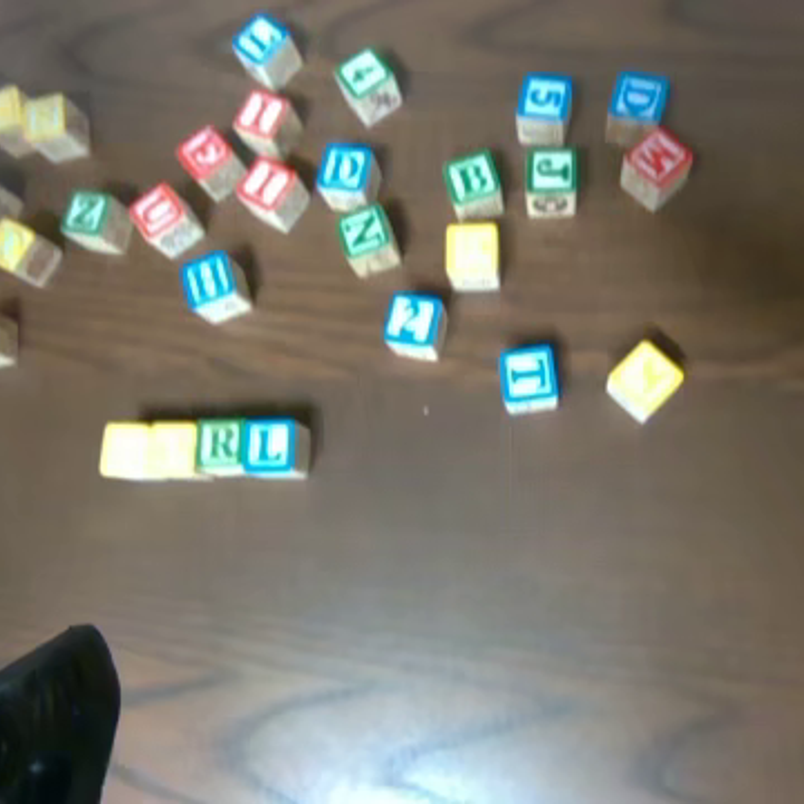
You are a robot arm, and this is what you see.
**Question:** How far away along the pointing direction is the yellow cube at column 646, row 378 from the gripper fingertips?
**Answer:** 29.6 centimetres

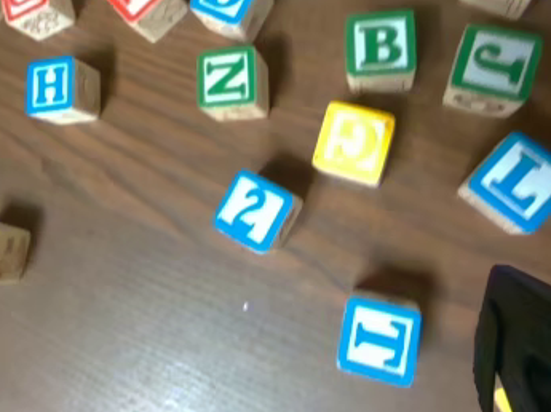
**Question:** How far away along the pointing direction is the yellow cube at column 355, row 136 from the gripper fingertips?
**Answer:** 13.7 centimetres

